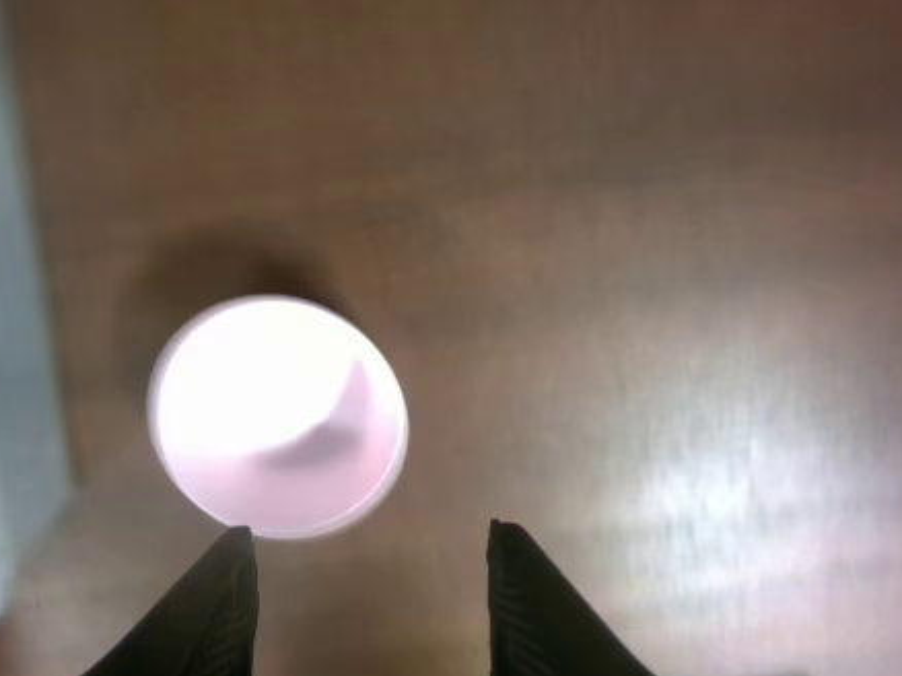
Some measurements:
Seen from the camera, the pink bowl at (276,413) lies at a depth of thirty-seven centimetres.
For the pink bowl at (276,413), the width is thirteen centimetres.
